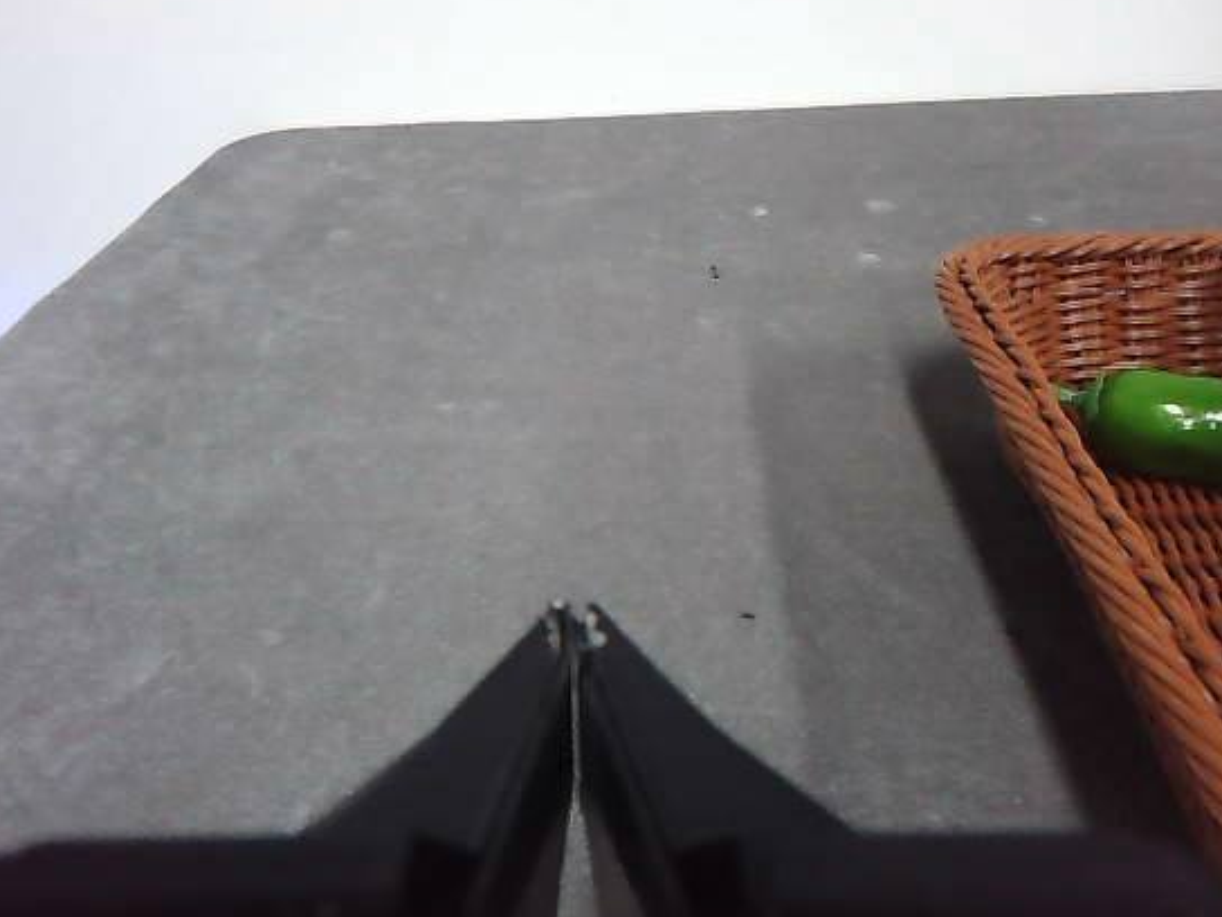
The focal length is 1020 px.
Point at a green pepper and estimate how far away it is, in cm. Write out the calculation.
Location: (1153, 421)
Edges: (1159, 475), (1179, 375)
Apparent size = √((1179 − 1159)² + (475 − 375)²) = 102 px
Real size ≈ 3.1 cm
Distance from the camera = focal length × real size / apparent size = 1020 × 3.1 / 102 = 31.0 cm
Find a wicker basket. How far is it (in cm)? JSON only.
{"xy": [1029, 295], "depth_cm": 35.8}
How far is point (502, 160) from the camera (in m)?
0.68
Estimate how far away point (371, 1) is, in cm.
69.9
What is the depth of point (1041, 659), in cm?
27.7
